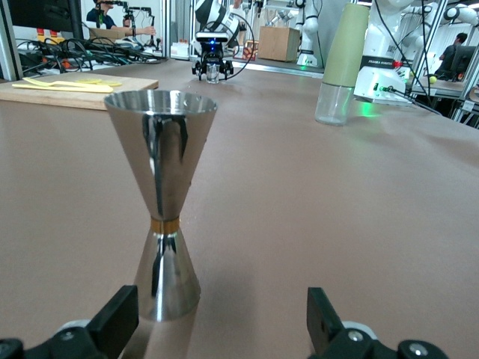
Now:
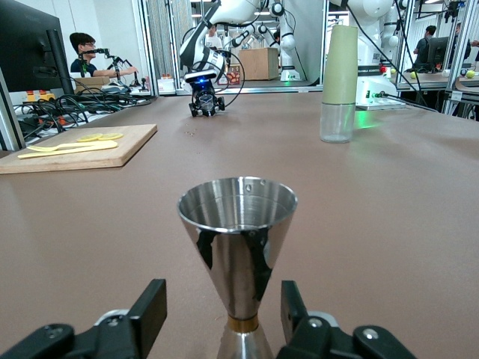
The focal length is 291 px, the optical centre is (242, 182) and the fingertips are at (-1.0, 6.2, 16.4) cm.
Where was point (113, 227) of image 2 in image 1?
[89, 159]
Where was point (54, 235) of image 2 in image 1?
[31, 156]
